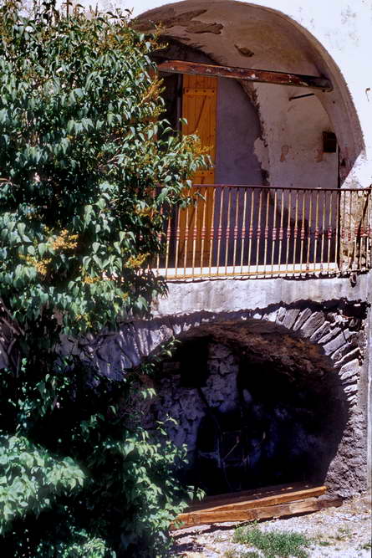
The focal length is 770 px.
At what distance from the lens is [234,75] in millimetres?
8867

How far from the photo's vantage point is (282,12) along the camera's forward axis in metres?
8.55

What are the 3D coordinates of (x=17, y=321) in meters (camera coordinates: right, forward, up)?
(-1.43, 6.48, -0.36)

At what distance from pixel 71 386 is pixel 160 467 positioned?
132 cm

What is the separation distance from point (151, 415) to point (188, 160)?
4136 mm

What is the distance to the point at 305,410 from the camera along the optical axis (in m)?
10.2

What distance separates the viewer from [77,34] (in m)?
6.02

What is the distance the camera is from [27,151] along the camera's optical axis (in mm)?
5789

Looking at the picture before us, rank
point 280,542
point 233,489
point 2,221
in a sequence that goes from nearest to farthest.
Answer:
point 2,221 < point 280,542 < point 233,489

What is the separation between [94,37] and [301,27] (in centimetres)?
343

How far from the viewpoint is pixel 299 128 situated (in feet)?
36.8

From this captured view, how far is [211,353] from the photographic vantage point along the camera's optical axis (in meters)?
10.0

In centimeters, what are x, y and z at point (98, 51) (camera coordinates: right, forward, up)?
(-71, 621, 185)

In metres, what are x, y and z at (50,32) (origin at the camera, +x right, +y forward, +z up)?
(-1.09, 6.14, 1.98)

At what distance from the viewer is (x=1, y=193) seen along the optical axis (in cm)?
592

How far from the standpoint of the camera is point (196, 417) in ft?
32.8

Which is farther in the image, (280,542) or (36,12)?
(280,542)

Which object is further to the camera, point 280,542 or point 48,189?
point 280,542

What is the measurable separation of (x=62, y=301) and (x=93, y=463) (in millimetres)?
1434

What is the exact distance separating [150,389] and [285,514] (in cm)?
349

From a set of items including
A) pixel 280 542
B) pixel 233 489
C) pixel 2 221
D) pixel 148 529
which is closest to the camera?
pixel 2 221

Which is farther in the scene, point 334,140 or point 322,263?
point 334,140

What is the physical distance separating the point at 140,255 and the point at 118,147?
2.99 feet
